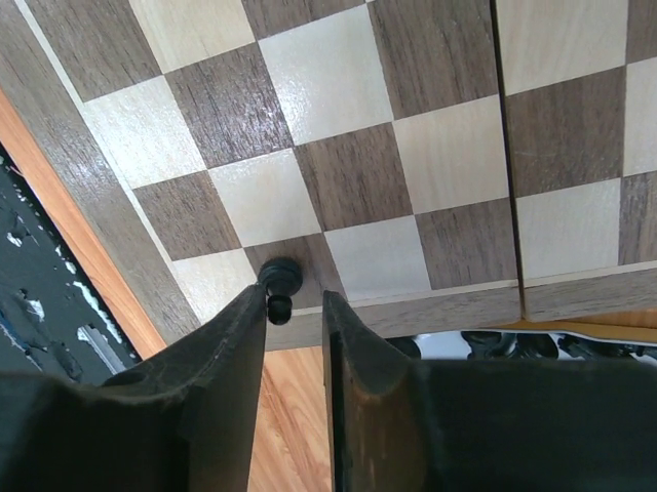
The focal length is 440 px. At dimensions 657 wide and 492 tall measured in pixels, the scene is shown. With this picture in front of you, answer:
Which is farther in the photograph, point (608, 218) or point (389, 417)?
point (608, 218)

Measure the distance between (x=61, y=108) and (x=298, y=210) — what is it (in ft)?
0.27

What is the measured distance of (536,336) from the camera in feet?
0.59

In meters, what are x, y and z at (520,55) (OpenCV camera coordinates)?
(0.048, -0.047, 0.110)

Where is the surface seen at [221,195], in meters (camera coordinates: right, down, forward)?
(-0.035, -0.017, 0.143)

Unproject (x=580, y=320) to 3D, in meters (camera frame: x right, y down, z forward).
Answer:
(0.102, 0.030, 0.182)

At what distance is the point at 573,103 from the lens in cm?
11.5

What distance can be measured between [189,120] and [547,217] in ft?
0.36

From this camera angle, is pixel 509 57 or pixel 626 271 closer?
pixel 509 57

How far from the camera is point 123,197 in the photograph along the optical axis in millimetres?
149

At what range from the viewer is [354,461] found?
0.212 ft

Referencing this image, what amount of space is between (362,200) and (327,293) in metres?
0.03

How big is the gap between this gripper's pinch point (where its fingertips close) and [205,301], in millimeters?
42

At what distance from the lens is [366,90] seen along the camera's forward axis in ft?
0.39

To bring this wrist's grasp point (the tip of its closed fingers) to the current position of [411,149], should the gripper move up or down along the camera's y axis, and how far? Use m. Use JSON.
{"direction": "up", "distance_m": 0.045}

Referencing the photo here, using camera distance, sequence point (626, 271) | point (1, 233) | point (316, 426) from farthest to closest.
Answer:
point (316, 426) > point (1, 233) > point (626, 271)

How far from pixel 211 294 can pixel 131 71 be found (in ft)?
0.27

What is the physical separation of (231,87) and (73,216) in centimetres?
11.1

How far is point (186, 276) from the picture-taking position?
16.5cm

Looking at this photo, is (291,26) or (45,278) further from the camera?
(45,278)

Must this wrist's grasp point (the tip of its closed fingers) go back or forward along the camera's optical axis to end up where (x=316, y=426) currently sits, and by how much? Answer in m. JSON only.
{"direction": "forward", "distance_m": 0.101}

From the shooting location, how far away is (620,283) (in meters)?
0.14

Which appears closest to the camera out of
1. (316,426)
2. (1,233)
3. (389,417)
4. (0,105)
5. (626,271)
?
(389,417)

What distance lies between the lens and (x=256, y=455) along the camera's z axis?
27.4 cm

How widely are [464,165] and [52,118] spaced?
12.8 centimetres

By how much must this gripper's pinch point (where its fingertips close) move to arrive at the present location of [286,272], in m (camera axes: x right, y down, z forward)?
(-0.002, -0.008, 0.003)

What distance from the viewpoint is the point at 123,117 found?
132 mm
